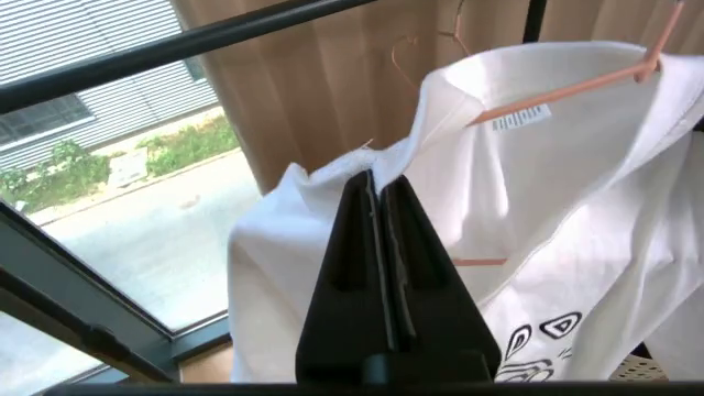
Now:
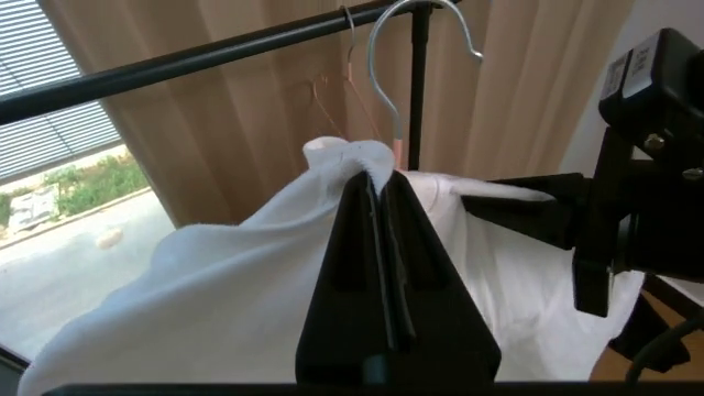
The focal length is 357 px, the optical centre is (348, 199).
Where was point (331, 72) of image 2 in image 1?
[421, 31]
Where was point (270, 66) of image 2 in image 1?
[359, 24]
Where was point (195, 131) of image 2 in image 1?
[280, 93]
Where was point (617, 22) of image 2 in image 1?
out of view
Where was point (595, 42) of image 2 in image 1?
out of view
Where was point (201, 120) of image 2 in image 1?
[287, 81]
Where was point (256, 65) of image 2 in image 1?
[346, 22]
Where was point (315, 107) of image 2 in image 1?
[400, 70]
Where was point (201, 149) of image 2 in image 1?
[285, 111]
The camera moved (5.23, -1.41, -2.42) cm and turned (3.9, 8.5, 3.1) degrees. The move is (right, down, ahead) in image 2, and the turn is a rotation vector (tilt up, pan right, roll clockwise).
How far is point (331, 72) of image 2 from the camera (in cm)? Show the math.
Same point in image 1: (421, 31)
Lens distortion: small
With the camera's turn undone = (421, 31) rotated by (-3.9, -8.5, -3.1) degrees = (358, 60)
Parallax in x = 358 - 331 = 27 px
Pixels from centre = 358 - 348 = 10 px
Depth = (focal length · move right - pixels from centre · move ahead) / parallax = (357 · 5.23 - 10 · (-2.42)) / 27 = (1867.11 - (-24.2)) / 27 = 1891.31 / 27 = 70.0 cm
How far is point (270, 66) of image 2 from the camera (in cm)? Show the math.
Same point in image 1: (359, 24)
Lens distortion: small
With the camera's turn undone = (359, 24) rotated by (-3.9, -8.5, -3.1) degrees = (298, 53)
Parallax in x = 298 - 270 = 28 px
Pixels from centre = 298 - 348 = -50 px
Depth = (focal length · move right - pixels from centre · move ahead) / parallax = (357 · 5.23 - (-50) · (-2.42)) / 28 = (1867.11 - 121) / 28 = 1746.11 / 28 = 62.4 cm
